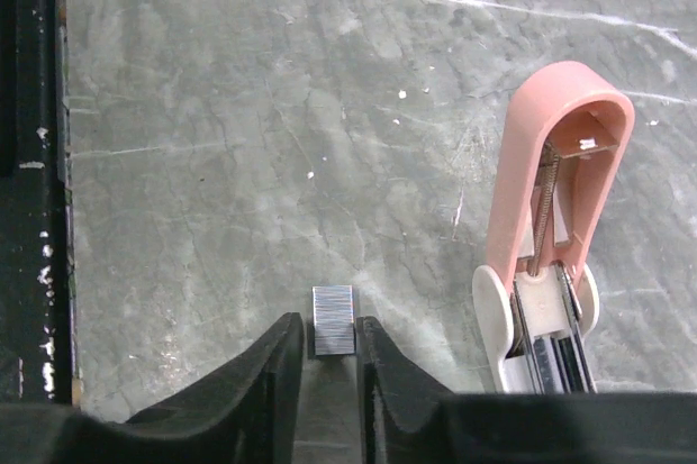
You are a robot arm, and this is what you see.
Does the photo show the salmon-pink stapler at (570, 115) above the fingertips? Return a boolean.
True.
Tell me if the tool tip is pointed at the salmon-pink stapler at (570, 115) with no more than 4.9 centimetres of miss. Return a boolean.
false
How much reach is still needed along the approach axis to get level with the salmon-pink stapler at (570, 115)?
That'd be 0.7 centimetres.
